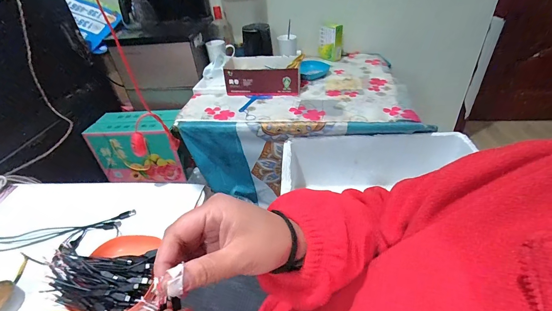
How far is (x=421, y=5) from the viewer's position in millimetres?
993

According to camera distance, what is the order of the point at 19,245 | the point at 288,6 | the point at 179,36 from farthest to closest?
the point at 288,6 → the point at 179,36 → the point at 19,245

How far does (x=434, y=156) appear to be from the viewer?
84.0 centimetres

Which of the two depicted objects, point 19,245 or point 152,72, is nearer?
point 19,245

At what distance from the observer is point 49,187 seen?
27.26 inches

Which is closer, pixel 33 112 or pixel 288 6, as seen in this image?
pixel 33 112

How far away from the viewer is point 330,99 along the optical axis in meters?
0.880

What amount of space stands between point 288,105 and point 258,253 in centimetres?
68.9

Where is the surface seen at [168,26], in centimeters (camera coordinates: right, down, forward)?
(-42.8, -51.4, 110.8)

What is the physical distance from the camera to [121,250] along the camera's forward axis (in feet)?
1.595

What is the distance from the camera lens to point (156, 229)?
0.562 m

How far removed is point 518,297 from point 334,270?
0.432 ft

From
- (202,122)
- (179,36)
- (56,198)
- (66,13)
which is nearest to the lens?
(56,198)

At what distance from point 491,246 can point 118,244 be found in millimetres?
534

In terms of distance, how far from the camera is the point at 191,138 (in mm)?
856

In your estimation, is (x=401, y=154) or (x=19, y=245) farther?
(x=401, y=154)

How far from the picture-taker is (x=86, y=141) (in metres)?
0.994

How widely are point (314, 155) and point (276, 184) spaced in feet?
0.690

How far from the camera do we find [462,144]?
79.6cm

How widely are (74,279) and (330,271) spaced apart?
41.2 centimetres

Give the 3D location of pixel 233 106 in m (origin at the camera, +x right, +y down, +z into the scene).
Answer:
(-0.136, -0.158, 0.898)

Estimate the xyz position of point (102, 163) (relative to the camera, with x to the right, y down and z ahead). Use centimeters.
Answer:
(-65.7, 2.9, 105.1)

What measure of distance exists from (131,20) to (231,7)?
383 mm
